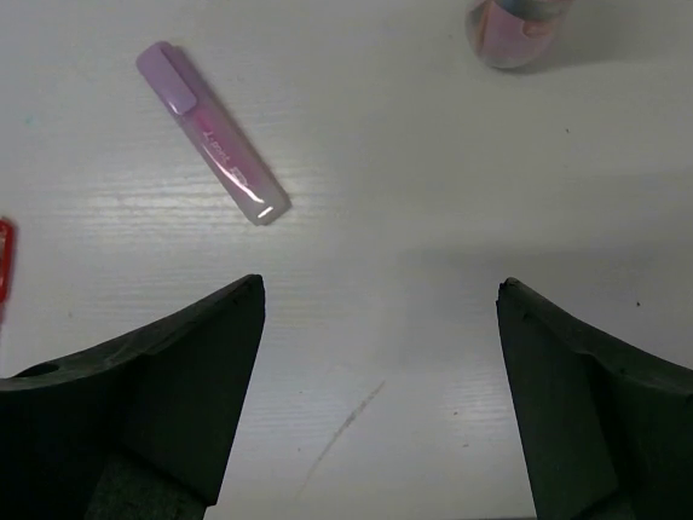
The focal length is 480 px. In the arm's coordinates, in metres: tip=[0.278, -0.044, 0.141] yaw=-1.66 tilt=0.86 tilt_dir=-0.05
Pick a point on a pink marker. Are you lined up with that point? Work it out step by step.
Pink marker: at (165, 67)
Spot straight below the gripper: (398, 256)
Gap right in the image ≈ -0.130 m
Gap up in the image ≈ 0.106 m
Image right, in the arm's axes = (cos(yaw), sin(yaw)) = (cos(-1.66), sin(-1.66)) = (-0.089, -0.996)
Image up, in the arm's axes = (-sin(yaw), cos(yaw)) = (0.996, -0.089)
Move = gap right × image right + gap up × image up = -0.130 × (-0.089, -0.996) + 0.106 × (0.996, -0.089) = (0.117, 0.120) m
Target = tip + move = (0.278, -0.044) + (0.117, 0.120) = (0.395, 0.076) m
Length of the move = √(0.117² + 0.120²) = 0.168 m
Lined up (within 0.02 m)? 0.168 ≥ 0.02, so no
